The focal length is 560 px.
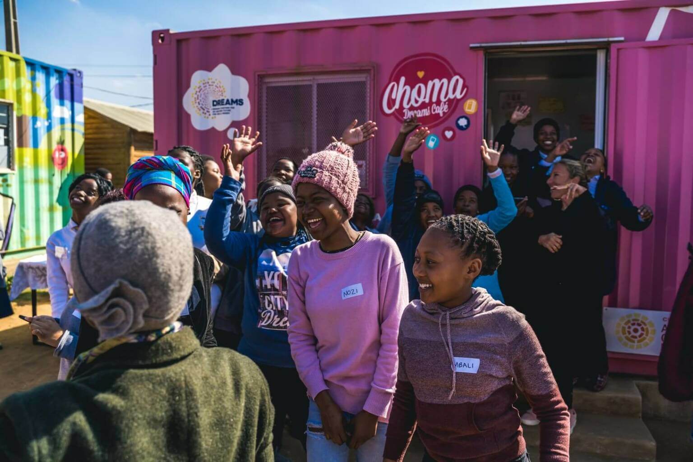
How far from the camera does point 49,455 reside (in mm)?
964

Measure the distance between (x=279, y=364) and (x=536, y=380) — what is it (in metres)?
1.29

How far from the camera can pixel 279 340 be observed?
2729mm

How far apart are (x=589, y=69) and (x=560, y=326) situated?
5.46 m

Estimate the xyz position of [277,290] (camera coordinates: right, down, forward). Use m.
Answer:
(-0.34, 0.30, 2.75)

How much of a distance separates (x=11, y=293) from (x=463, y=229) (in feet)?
20.7

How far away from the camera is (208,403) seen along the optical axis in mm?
1190

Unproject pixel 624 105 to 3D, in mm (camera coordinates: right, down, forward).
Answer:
(2347, -1058, 4703)

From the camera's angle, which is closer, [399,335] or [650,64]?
[399,335]

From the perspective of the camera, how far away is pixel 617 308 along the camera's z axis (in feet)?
15.5

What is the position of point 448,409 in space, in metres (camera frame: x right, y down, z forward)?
(0.35, 0.61, 1.90)

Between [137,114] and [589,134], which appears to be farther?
[137,114]

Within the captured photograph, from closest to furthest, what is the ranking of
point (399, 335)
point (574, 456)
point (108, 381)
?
point (108, 381) < point (399, 335) < point (574, 456)

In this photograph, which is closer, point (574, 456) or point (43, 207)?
point (574, 456)

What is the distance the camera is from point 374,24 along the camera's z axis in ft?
17.0

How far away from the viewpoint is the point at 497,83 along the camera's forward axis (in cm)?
891

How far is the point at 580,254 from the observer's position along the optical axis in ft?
13.1

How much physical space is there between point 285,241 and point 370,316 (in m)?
0.80

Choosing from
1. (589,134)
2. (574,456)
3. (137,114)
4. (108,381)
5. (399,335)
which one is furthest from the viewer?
(137,114)

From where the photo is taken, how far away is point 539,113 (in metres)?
8.95

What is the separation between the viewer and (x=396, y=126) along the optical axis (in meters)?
5.21

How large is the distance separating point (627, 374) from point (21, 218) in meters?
10.2

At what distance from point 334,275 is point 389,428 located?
0.63 metres
